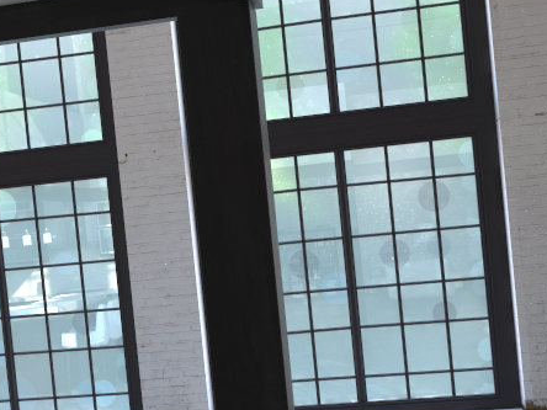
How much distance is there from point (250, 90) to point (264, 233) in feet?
1.01

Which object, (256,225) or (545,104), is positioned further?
(545,104)

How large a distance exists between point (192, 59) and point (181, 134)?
6582 millimetres

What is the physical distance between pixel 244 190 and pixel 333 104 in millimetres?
6808

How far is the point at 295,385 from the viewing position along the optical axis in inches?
361

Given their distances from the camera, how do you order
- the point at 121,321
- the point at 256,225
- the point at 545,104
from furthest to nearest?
the point at 121,321 → the point at 545,104 → the point at 256,225

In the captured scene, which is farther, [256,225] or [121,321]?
[121,321]

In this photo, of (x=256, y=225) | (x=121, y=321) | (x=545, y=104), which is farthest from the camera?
(x=121, y=321)

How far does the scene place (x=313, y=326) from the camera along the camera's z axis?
9.16 meters

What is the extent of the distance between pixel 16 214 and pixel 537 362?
4.47 metres

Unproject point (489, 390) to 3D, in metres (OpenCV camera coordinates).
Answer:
(1.73, 1.51, 9.03)

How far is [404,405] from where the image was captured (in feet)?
29.6

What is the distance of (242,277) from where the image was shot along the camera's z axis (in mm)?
2375

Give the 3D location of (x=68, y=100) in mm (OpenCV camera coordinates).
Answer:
(-1766, -907, 9346)

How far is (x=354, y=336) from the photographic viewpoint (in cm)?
910

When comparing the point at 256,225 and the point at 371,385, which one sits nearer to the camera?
the point at 256,225

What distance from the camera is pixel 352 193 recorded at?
9133 millimetres

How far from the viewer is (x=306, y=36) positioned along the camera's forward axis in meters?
9.17

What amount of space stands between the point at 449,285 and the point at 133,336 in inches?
104

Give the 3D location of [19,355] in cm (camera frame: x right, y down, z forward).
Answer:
(-223, 132, 938)

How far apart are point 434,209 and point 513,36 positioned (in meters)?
1.47

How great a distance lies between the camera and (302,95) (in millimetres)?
9172

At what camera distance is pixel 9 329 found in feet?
30.7
